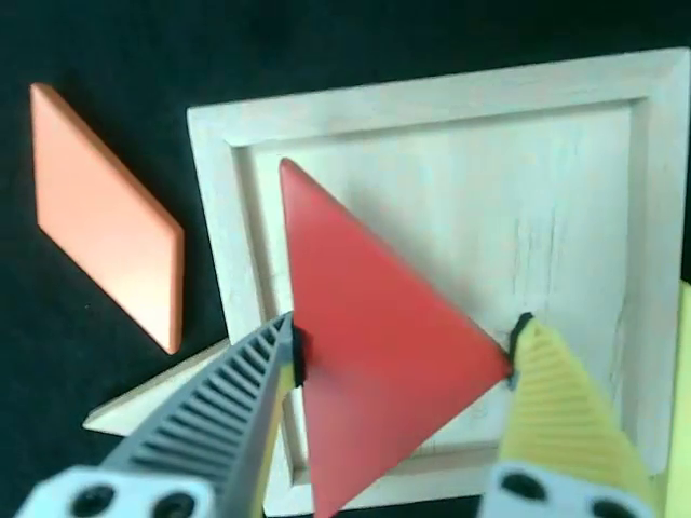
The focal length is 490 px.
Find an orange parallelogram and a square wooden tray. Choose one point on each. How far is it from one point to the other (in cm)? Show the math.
Orange parallelogram: pixel (109, 216), depth ≈ 12.7 cm
Square wooden tray: pixel (432, 103), depth ≈ 12.0 cm
Gap in the image plane ≈ 8.6 cm
Depth gap = 12.7 - 12.0 = 0.7 cm
Distance = √(gap in the image plane² + depth gap²) = √(8.6² + 0.7²) = 8.6 cm
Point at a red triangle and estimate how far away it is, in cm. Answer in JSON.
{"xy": [356, 292], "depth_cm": 11.4}
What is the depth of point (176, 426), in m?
0.089
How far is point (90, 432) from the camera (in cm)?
14.5
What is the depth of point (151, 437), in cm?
8.6
